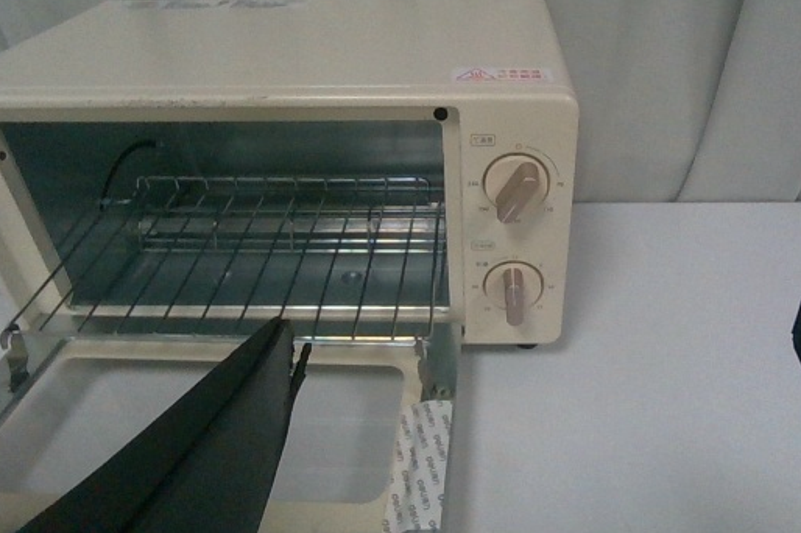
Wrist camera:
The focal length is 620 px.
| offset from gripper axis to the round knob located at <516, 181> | right 1.7 centimeters, down 9.8 centimeters |
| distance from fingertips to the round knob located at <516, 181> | 23.7 centimeters |
